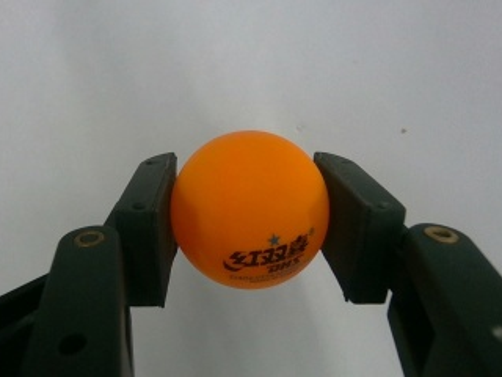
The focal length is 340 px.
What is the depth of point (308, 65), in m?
0.171
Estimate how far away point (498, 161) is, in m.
0.162
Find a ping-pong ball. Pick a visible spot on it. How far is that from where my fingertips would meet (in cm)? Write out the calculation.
Where the fingertips would meet: at (247, 208), depth ≈ 11.2 cm
Ping-pong ball: at (250, 206), depth ≈ 8.2 cm
Forward = object depth - fingertip depth = 8.2 - 11.2 = -3.0 cm
Right of the fingertips ≈ -0.2 cm
Down from the fingertips ≈ -0.2 cm
Straight-line distance = sqrt(forward^2 + right^2 + down^2) = sqrt((-3.0)^2 + (-0.2)^2 + (-0.2)^2) = 3.0 cm
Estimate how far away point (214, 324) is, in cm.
17.8
